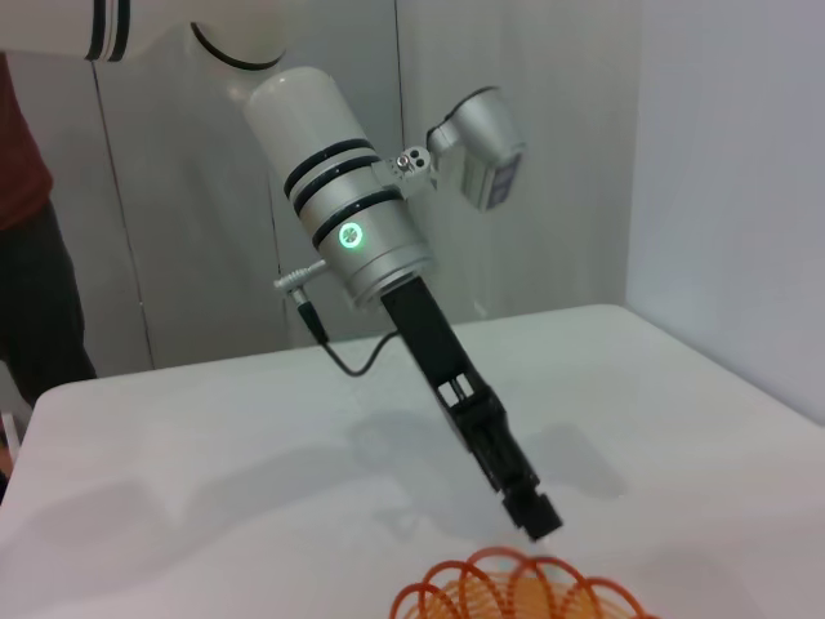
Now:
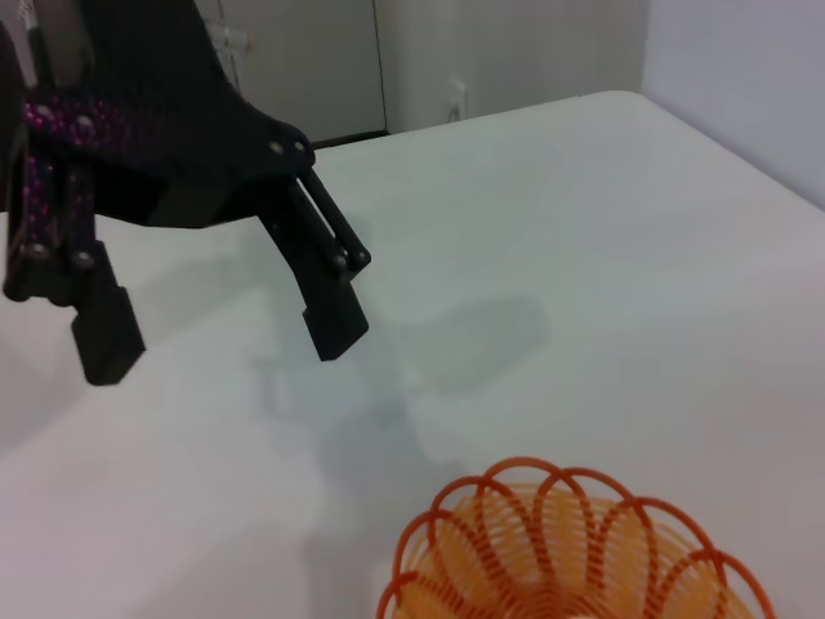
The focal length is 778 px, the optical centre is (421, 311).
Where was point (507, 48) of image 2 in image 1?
[520, 276]
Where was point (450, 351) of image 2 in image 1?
[451, 493]
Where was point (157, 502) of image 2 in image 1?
[198, 599]
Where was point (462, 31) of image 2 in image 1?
[482, 263]
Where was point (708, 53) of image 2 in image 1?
[674, 272]
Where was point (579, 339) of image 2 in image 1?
[561, 488]
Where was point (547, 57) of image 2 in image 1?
[553, 283]
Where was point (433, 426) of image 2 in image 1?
[433, 549]
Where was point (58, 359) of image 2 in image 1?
[124, 491]
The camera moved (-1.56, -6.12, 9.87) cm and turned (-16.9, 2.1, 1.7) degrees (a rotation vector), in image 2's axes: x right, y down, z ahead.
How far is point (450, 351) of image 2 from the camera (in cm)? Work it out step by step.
Match in image 1: (451, 493)
Lens distortion: small
Without the rotation = (451, 493) rotated by (16.9, -2.1, -1.7) degrees = (424, 260)
Disparity in y = 260 - 351 = -91 px
Pixels from centre = 260 - 311 = -51 px
Depth = (focal length * move down - pixels from centre * move ahead) / disparity = (778 * (-6.12) - (-51) * 9.87) / (-91) = (-4761.36 - (-503.37)) / (-91) = -4257.99 / (-91) = 46.8 cm
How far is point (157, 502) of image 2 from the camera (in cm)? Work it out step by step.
Match in image 1: (198, 599)
Lens distortion: small
Without the rotation = (198, 599) rotated by (16.9, -2.1, -1.7) degrees = (187, 366)
Disparity in y = 366 - 502 = -136 px
Pixels from centre = 366 - 311 = 55 px
Depth = (focal length * move down - pixels from centre * move ahead) / disparity = (778 * (-6.12) - 55 * 9.87) / (-136) = (-4761.36 - 542.85) / (-136) = -5304.21 / (-136) = 39.0 cm
